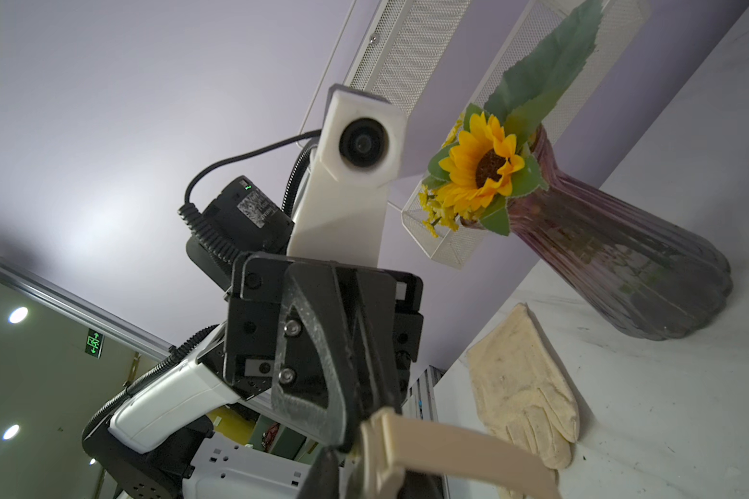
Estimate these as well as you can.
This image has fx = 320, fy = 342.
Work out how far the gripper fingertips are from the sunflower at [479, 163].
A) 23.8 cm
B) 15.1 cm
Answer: A
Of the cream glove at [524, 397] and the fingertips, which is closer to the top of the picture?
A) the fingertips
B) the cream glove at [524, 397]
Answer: B
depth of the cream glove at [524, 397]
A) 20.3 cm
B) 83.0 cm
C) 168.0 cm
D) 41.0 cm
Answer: D
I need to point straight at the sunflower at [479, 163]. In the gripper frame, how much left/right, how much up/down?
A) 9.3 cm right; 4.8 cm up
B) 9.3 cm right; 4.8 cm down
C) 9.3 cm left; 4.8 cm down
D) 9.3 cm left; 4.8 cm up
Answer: A
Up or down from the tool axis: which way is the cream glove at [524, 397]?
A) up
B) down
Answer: B
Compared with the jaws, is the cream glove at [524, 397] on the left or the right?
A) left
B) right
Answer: B
